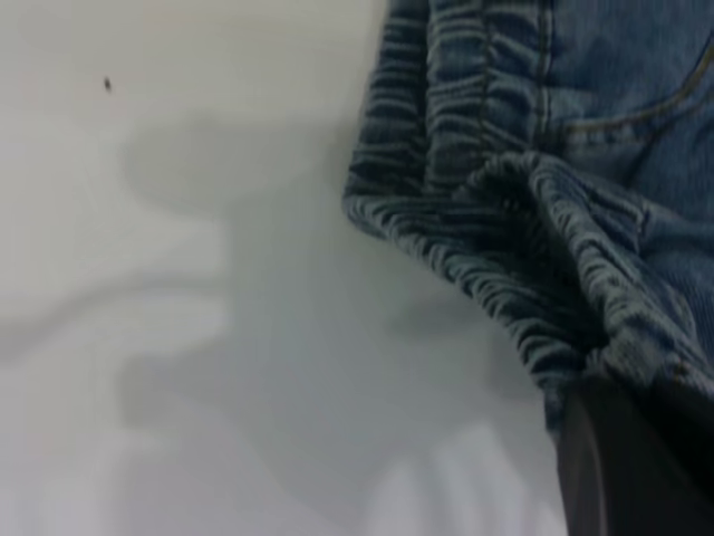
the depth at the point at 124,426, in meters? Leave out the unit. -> 0.310
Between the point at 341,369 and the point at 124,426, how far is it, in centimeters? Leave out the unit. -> 10.2
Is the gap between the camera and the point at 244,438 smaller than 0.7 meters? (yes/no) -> yes
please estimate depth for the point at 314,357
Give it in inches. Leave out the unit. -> 13.0
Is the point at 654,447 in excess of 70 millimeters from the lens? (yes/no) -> yes
